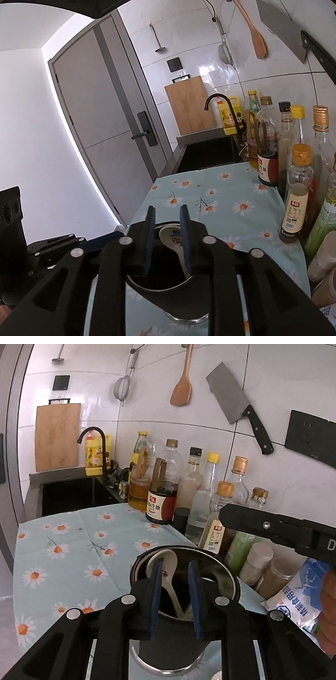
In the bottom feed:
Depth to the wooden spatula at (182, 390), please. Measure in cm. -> about 49.5 cm
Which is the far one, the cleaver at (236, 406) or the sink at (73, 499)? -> the sink
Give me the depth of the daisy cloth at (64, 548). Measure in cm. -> about 39.0 cm
